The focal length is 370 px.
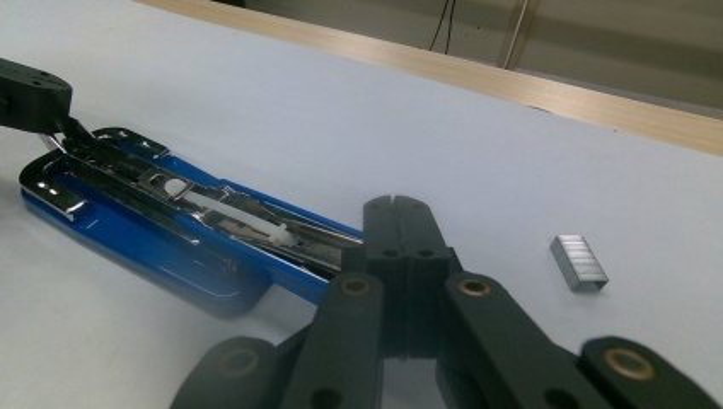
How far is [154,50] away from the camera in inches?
11.81

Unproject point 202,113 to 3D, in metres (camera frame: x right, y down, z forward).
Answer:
(-0.102, -0.058, 0.238)

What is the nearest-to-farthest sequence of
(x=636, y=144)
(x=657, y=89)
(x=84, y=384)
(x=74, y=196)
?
(x=84, y=384) < (x=74, y=196) < (x=636, y=144) < (x=657, y=89)

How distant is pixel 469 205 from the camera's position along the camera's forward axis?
0.614 ft

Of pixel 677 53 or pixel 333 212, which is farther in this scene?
pixel 677 53

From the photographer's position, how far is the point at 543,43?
47.38 inches

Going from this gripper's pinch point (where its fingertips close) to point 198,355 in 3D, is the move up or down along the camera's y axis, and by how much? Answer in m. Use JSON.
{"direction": "down", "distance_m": 0.047}

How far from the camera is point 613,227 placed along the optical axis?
0.180 metres

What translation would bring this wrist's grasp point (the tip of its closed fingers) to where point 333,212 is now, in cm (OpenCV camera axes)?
(-2.2, -0.3, 6.8)

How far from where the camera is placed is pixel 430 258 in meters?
0.071

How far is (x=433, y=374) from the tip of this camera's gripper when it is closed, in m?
0.057

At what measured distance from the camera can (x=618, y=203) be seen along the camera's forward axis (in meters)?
0.192

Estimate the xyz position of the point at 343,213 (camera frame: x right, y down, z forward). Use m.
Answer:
(-0.008, 0.005, 0.181)

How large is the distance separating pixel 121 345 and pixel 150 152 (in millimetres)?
94

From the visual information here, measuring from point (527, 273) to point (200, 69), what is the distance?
26.4 cm

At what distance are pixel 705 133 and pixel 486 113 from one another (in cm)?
18.2

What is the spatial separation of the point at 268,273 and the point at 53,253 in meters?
0.105

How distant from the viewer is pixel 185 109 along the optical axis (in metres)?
0.239

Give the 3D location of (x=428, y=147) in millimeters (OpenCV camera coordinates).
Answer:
(40, -34, 221)

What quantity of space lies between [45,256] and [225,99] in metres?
0.139

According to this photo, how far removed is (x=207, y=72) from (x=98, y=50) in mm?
102

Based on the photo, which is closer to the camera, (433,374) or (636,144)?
(433,374)

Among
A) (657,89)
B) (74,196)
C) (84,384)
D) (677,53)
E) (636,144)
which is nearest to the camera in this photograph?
(84,384)

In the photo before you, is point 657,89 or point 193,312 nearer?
point 193,312

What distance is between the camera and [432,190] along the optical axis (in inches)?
7.66

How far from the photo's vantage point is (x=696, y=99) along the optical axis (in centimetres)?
113.5

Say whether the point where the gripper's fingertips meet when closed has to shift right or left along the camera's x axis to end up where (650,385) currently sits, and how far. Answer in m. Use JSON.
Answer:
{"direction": "right", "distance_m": 0.025}
